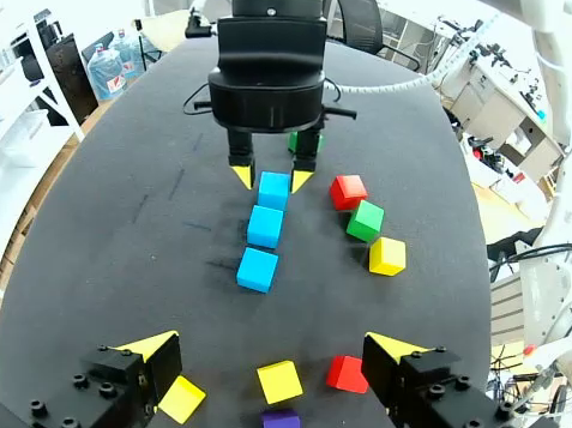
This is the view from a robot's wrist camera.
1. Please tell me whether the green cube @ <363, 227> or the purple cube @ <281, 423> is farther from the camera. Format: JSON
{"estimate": "green cube"}
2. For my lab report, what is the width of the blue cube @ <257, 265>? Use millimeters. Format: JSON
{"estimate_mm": 30}
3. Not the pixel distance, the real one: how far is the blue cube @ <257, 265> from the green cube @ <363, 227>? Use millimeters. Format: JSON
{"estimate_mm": 121}
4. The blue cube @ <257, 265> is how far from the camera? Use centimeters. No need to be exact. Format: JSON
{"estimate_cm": 23}
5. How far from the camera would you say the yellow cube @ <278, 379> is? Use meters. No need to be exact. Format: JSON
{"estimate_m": 0.19}
